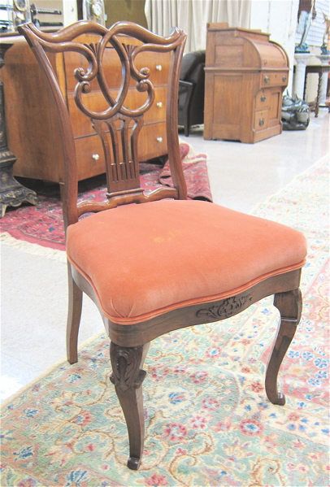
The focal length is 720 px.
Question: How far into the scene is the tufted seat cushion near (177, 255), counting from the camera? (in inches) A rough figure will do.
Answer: About 66 in from the camera.

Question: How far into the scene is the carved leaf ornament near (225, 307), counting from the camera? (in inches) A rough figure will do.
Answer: About 67 in from the camera.

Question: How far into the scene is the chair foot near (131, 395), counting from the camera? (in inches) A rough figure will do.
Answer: About 65 in from the camera.

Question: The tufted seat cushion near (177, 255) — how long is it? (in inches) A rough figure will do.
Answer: Around 22 in, longest side.

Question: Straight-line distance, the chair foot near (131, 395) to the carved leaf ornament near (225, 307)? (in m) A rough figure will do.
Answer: Roughly 0.30 m in a straight line.

